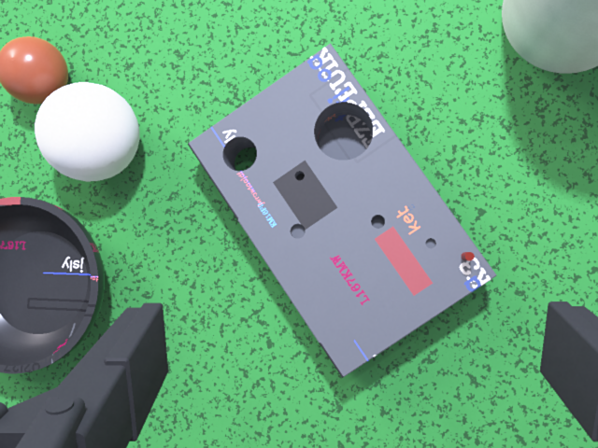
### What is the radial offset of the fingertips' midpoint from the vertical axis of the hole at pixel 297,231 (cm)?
roughly 4.8 cm

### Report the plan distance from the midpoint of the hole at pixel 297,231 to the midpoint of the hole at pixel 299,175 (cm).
roughly 3.1 cm

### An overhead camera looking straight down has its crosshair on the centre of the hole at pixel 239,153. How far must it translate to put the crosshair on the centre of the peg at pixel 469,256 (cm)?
roughly 13.5 cm

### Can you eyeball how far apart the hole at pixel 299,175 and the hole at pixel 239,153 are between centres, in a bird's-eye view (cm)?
roughly 3.6 cm

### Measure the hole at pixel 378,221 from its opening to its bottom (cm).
roughly 0.7 cm

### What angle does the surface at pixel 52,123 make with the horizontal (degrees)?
roughly 13 deg

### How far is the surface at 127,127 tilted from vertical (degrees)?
roughly 16 deg

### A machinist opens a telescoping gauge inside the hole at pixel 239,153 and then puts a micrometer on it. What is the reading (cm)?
roughly 2.0 cm

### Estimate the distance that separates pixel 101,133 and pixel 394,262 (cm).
roughly 17.3 cm

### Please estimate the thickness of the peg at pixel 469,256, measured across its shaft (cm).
roughly 0.5 cm

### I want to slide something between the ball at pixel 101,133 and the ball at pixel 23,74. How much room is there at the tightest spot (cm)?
roughly 1.1 cm

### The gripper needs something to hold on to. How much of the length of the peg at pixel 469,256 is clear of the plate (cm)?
roughly 1.2 cm

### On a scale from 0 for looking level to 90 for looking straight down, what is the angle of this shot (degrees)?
roughly 83 deg

